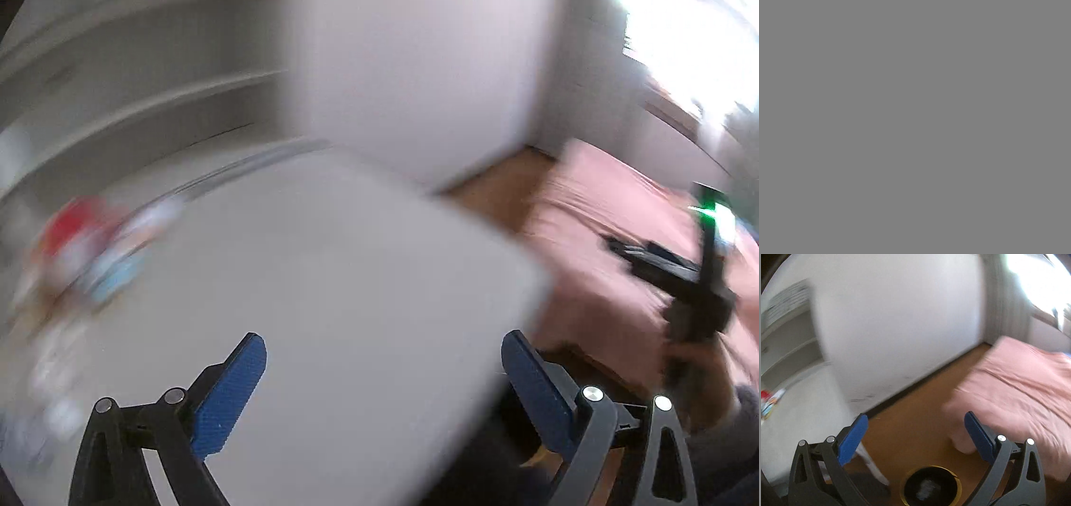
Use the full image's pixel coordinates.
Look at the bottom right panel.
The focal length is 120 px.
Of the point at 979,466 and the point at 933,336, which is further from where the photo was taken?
the point at 933,336

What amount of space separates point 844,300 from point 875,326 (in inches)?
11.88

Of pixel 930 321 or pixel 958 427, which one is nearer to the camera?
pixel 958 427

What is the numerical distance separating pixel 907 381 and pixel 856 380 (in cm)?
53.2

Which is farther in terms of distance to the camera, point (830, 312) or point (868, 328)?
point (868, 328)

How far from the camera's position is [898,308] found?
0.778 m

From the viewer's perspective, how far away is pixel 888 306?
2.350 feet

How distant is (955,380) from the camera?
1.421m

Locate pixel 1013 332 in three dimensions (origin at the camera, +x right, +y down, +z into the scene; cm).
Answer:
(203.5, -100.6, 171.3)

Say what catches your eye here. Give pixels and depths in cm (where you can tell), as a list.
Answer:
- pink cover [1022,386]
- round black trash bin [931,484]
- bright window [1035,279]
- brown wooden floor [916,419]: 101.5 cm
- white wall [896,322]: 82.3 cm

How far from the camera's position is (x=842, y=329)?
0.572m

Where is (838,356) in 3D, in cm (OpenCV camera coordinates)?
(-49.4, -15.5, 62.6)

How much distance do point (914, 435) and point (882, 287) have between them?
1.117 m

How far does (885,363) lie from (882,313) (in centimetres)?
38.9

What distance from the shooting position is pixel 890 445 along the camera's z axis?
81.3cm

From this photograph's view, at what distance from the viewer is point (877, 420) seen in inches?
40.08

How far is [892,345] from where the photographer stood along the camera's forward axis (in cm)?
89.8

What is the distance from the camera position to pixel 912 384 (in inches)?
49.12
